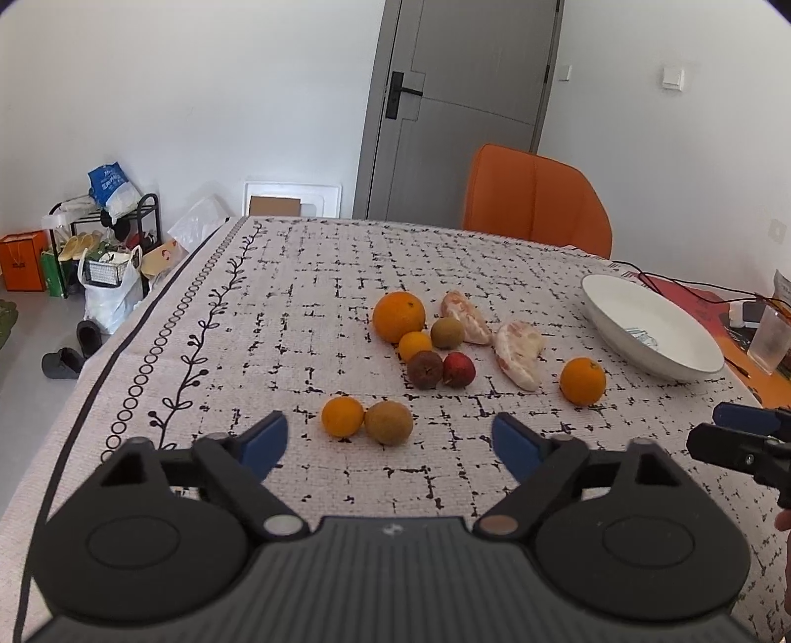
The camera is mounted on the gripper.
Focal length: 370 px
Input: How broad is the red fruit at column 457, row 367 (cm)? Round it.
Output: 2 cm.
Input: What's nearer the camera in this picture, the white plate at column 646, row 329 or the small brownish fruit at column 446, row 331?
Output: The small brownish fruit.
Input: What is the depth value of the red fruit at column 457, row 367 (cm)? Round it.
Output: 25 cm.
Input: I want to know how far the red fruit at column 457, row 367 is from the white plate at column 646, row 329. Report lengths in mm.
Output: 313 mm.
